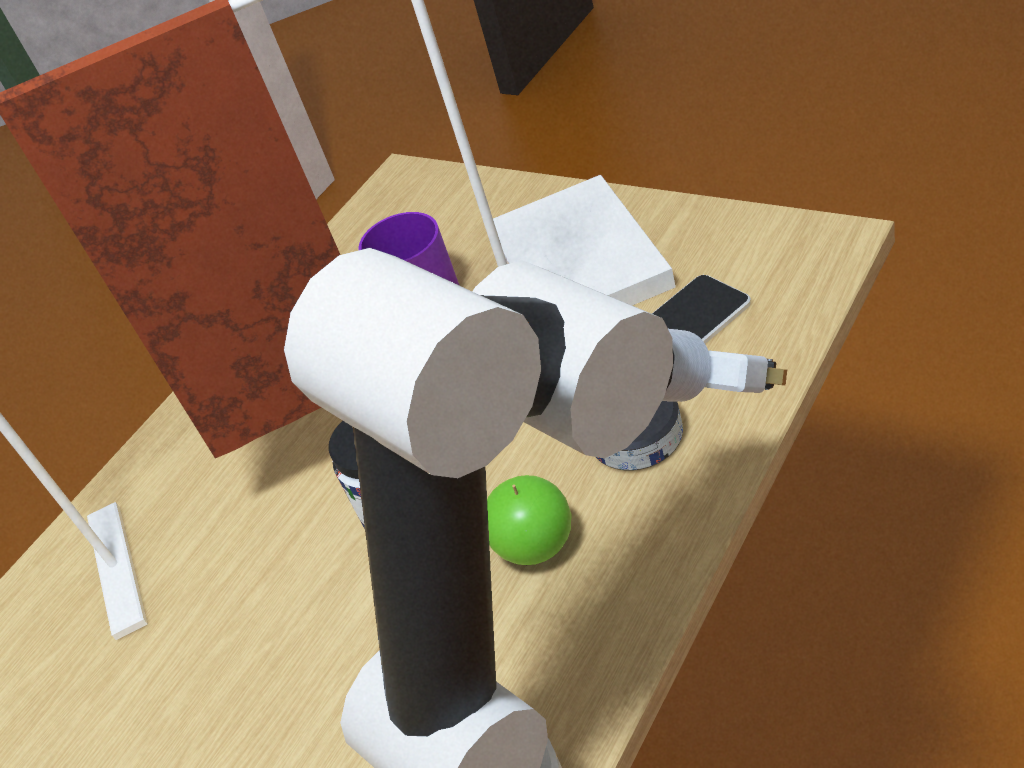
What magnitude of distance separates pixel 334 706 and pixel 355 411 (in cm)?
42.1

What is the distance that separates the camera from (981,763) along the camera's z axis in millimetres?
1607

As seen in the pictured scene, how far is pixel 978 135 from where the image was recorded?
254.3 centimetres

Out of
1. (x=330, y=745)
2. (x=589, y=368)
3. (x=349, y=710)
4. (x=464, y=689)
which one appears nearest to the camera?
(x=589, y=368)

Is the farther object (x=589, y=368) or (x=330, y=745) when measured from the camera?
(x=330, y=745)

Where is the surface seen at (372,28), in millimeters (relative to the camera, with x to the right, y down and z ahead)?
(-422, -1076, 3598)

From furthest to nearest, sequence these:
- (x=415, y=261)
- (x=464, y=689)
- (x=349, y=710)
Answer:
(x=415, y=261)
(x=349, y=710)
(x=464, y=689)

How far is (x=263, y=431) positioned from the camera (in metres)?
1.061

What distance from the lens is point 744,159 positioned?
8.808 feet

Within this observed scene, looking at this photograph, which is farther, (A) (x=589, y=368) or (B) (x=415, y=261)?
(B) (x=415, y=261)

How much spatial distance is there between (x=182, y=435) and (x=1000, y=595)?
4.040ft

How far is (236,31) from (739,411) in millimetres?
529

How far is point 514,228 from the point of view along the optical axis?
4.217ft

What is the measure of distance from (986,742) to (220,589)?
1.114 m

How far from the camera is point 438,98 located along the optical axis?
3.208 m

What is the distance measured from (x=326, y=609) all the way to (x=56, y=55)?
3.165 meters

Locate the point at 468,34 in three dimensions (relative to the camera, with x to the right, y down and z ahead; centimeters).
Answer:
(-12.5, -100.7, 342.2)

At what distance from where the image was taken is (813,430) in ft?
6.836

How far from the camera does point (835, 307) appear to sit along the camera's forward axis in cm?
112.0

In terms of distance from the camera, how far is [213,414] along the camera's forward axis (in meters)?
1.029

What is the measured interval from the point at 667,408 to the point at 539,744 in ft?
1.166

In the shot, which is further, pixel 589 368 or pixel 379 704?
pixel 379 704

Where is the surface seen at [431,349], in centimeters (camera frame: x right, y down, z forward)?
(-3.8, -1.6, 56.5)
